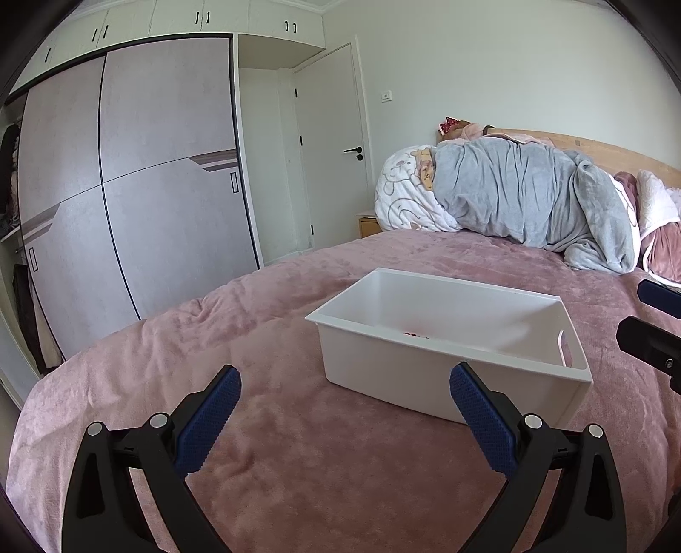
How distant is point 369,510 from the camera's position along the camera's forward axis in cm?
16.6

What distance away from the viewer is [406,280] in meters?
0.384

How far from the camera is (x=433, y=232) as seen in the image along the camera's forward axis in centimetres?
93.9

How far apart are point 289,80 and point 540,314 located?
2898 millimetres

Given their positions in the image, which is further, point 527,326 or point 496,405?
point 527,326

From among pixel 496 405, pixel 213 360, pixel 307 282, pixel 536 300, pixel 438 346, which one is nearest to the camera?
pixel 496 405

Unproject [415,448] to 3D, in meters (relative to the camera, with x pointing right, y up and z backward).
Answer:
(0.070, -0.152, -0.217)

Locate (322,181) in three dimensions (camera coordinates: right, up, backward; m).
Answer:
(-0.199, 1.064, -2.322)

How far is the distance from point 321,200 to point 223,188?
1.151 metres

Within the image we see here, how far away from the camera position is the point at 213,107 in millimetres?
1214

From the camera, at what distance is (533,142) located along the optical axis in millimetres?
717

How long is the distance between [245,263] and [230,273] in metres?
0.133

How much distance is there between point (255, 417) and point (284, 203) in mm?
2479

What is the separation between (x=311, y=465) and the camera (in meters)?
0.215

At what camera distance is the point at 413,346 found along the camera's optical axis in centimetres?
21.7

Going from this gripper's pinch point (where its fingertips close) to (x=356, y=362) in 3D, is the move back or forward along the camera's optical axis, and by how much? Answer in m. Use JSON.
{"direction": "forward", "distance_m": 0.143}

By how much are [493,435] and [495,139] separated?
1.154 m

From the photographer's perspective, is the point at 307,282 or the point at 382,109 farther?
the point at 382,109

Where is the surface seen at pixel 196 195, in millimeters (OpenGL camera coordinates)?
(-899, 602, -1344)

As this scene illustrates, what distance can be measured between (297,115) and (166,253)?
1.881 meters

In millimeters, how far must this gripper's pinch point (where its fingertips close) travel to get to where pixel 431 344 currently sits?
113

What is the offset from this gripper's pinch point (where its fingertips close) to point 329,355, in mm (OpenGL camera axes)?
(-16, -36, -164)

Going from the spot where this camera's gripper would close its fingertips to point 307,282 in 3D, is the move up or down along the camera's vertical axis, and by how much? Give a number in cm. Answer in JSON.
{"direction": "up", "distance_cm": 5.8}

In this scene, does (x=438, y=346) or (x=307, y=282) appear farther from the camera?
(x=307, y=282)

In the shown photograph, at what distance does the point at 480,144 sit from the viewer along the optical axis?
823 mm

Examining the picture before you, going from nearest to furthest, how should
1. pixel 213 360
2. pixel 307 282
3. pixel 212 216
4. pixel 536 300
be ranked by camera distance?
1. pixel 536 300
2. pixel 213 360
3. pixel 307 282
4. pixel 212 216

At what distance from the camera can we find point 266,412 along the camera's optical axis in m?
0.273
